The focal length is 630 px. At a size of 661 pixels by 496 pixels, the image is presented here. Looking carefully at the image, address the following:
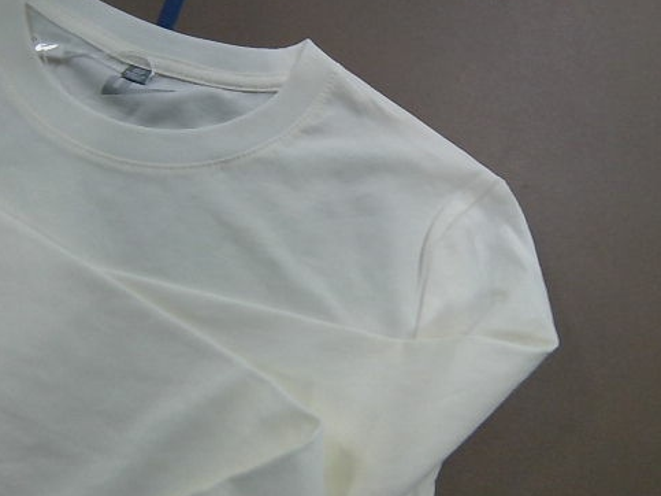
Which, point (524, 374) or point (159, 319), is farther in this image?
point (159, 319)

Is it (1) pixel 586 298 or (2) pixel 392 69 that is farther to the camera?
(2) pixel 392 69

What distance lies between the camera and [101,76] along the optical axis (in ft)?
1.172

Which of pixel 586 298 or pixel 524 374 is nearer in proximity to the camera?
pixel 524 374

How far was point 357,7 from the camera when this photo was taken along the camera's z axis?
1.242 feet

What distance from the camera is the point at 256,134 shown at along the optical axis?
0.355 metres

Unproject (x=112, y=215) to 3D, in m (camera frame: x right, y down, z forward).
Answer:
(-0.114, -0.017, 0.340)

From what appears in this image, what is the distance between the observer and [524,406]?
0.329 meters

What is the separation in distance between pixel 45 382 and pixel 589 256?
0.292 metres

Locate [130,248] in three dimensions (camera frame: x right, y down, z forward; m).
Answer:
(-0.104, 0.000, 0.336)

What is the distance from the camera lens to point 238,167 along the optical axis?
350mm

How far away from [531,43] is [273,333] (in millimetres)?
235

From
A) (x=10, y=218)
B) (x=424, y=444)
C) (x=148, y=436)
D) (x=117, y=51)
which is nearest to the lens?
(x=424, y=444)

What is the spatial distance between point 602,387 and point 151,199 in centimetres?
26.1

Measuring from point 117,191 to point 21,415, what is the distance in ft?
0.390

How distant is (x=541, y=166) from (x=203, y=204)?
0.634 ft

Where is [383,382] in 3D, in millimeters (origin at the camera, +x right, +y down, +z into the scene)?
(28, 69, 328)

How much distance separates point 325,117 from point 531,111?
0.406 feet

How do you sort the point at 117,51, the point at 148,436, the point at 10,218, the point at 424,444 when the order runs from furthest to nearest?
the point at 117,51 > the point at 10,218 > the point at 148,436 > the point at 424,444

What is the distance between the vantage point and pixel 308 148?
0.355m

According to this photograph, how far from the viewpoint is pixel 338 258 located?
342mm

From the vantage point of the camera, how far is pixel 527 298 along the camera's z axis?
0.322 meters

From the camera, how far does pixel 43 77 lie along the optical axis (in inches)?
13.98
